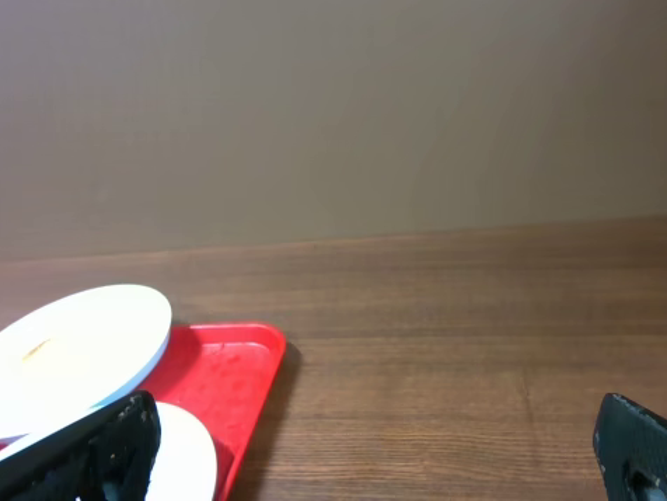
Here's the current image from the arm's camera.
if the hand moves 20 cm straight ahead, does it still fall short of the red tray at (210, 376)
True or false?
True.
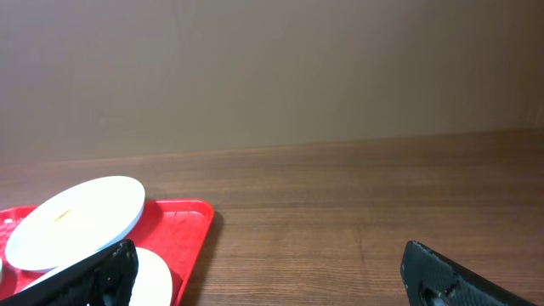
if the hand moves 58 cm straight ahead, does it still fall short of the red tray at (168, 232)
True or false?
False.
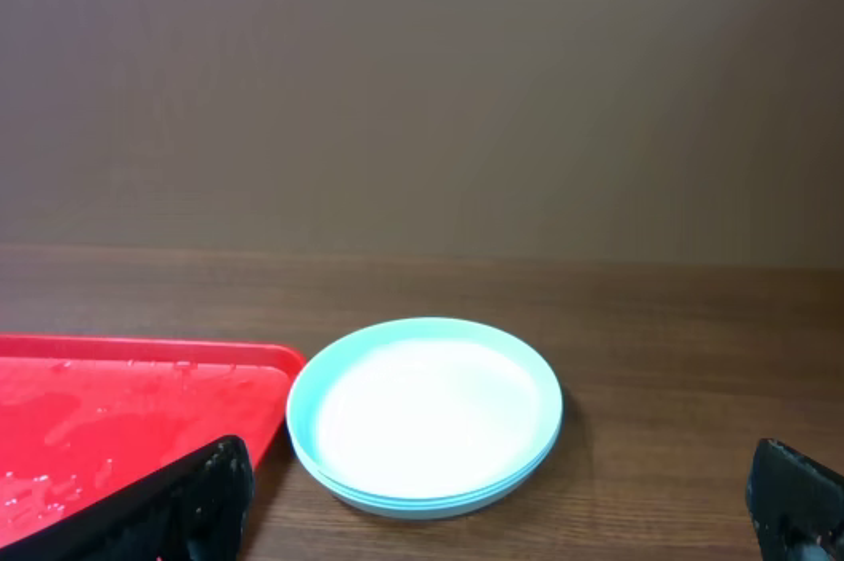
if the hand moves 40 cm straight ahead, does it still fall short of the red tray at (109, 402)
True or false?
False.
